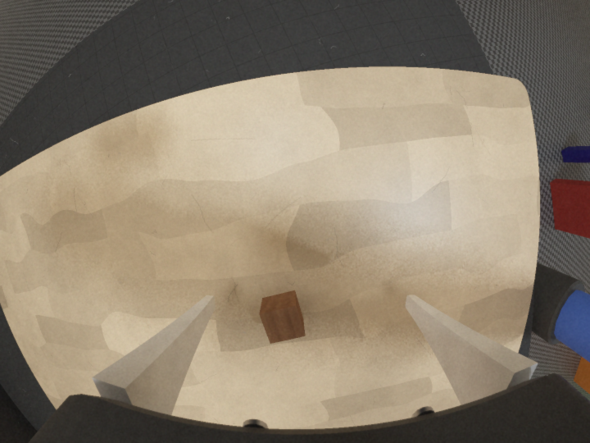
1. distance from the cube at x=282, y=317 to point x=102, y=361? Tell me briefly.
That's roughly 0.214 meters.
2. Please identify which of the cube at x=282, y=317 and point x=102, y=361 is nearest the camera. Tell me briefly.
The cube at x=282, y=317 is the nearer one.
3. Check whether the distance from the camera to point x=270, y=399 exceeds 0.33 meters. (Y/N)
N.
